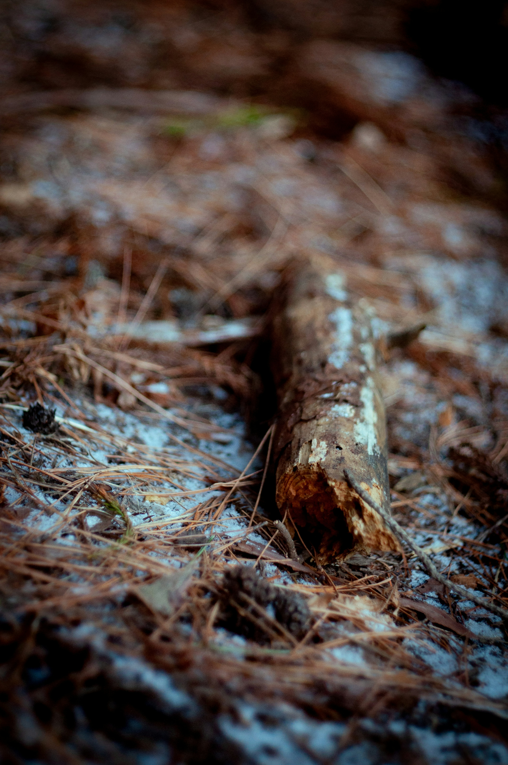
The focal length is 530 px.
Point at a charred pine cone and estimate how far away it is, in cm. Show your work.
Location: (266, 601)
Endpoints: (221, 590), (309, 626)
Size in pixels = √((309 - 221)² + (626 - 590)²) = 95 px
True size ≈ 5.7 cm
Distance from the camera = focal length · true size / size in pixels = 530 · 5.7 / 95 = 31.8 cm
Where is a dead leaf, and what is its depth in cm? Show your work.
Location: (167, 590)
Endpoints: (146, 605), (197, 564)
Size in pixels = √((197 - 146)² + (605 - 564)²) = 65 px
True size ≈ 3.9 cm
Distance from the camera = focal length · true size / size in pixels = 530 · 3.9 / 65 = 31.8 cm
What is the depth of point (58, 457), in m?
0.392
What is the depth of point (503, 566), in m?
0.412
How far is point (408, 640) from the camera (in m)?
0.341
